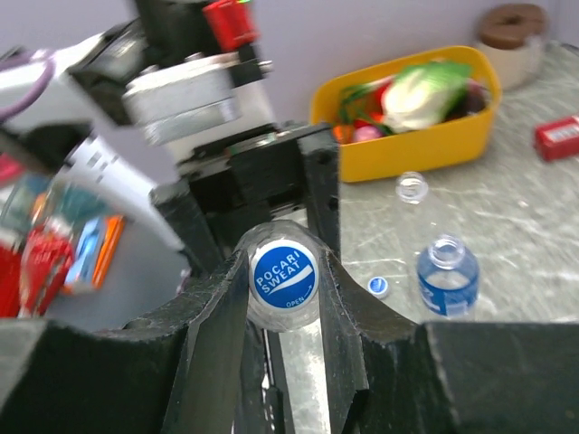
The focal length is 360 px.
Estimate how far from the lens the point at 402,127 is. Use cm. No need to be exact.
Roughly 55 cm from the viewpoint.

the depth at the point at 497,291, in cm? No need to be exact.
49 cm, roughly.

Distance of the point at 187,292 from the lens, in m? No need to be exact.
0.10 m from the camera.

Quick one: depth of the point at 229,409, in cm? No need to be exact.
8 cm, roughly.

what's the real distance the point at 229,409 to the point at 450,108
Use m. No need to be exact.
It's about 0.62 m.

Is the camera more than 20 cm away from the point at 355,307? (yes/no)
no

